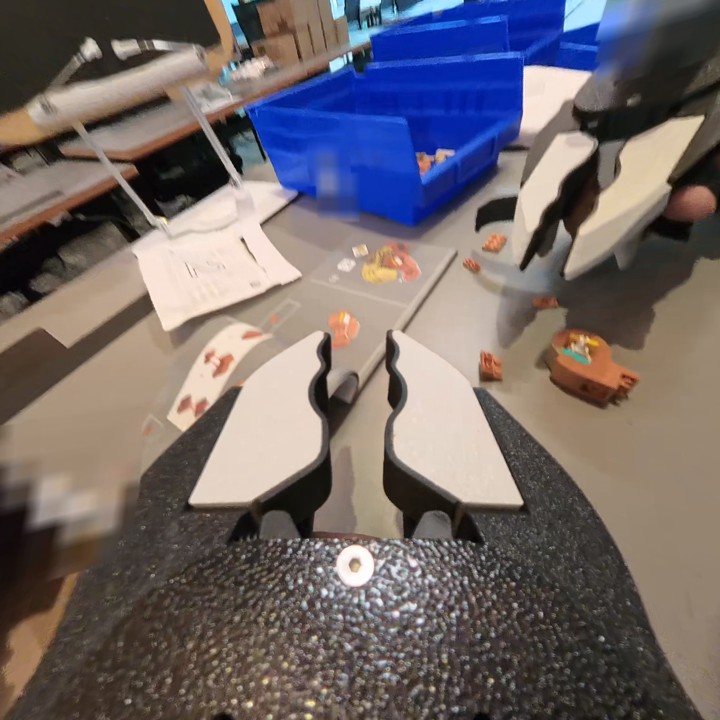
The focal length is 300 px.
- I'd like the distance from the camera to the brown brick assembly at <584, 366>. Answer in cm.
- 18.2 centimeters
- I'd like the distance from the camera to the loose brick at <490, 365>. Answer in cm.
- 20.5 centimeters
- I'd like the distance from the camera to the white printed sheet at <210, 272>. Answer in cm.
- 33.9 centimeters
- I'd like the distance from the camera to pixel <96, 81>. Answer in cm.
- 33.5 centimeters
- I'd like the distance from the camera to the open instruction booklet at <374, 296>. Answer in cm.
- 28.0 centimeters
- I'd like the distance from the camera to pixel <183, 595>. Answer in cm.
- 4.5 centimeters
